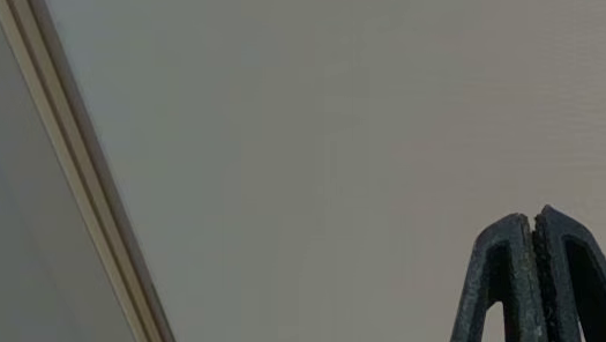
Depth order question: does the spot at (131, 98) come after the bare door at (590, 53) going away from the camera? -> yes
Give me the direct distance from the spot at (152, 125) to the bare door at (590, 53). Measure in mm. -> around 382 mm
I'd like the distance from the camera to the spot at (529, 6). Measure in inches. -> around 21.1 in
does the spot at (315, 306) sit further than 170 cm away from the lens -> no
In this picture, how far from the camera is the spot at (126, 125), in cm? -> around 72.6 cm
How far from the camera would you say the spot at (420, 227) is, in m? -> around 0.664 m
